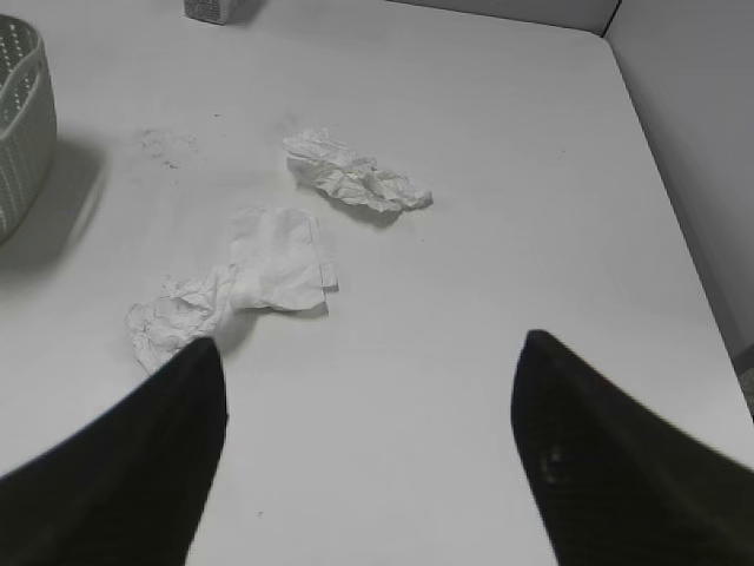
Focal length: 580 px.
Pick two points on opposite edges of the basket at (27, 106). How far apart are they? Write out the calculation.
Actual size ≈ 13.2 cm
Edges: (28, 25), (28, 211)
Size in pixels = 211 − 25 = 186 px
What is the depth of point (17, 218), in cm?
37.8
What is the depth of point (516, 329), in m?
0.381
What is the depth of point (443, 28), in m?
0.612
